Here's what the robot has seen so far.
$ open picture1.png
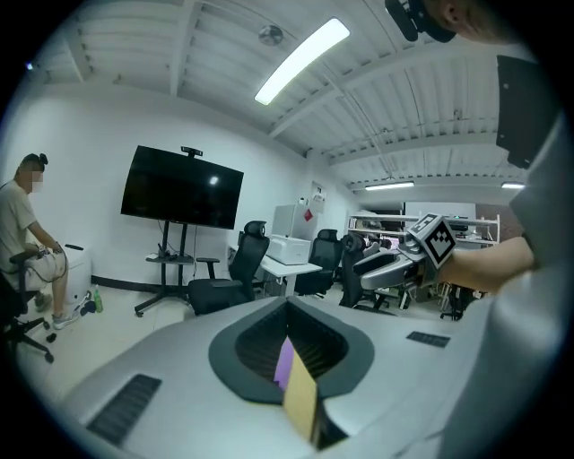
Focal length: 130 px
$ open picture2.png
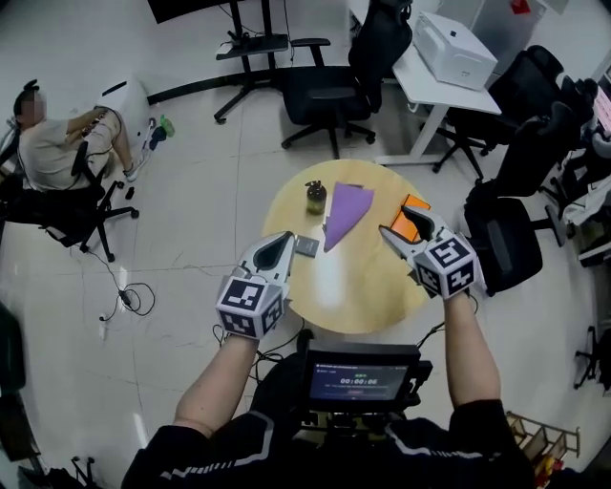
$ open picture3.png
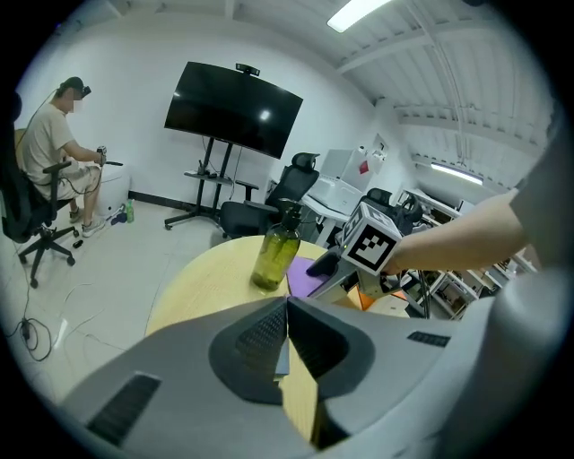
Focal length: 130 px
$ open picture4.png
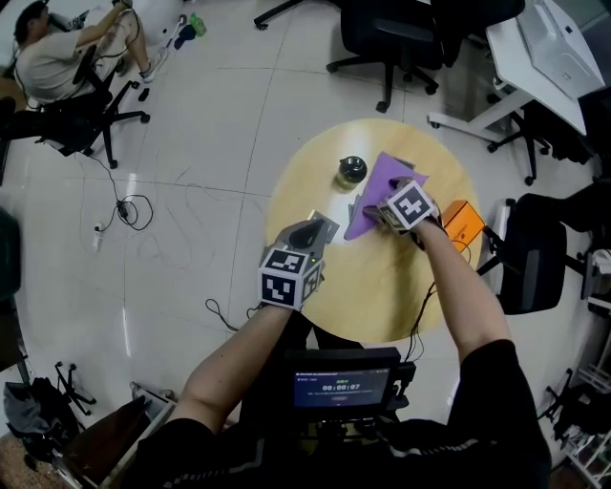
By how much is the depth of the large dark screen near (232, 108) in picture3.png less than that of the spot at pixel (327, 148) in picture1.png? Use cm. 274 centimeters
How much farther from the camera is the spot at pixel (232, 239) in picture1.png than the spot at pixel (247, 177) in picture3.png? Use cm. 39 centimeters
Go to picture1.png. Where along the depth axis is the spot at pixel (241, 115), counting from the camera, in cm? approx. 276 centimeters
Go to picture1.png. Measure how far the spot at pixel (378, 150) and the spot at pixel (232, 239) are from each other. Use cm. approx. 443 centimeters
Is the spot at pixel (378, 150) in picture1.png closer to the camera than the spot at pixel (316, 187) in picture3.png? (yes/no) no
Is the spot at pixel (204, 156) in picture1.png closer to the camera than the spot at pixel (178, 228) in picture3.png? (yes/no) no
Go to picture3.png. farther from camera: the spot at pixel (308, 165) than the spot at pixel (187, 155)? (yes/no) no
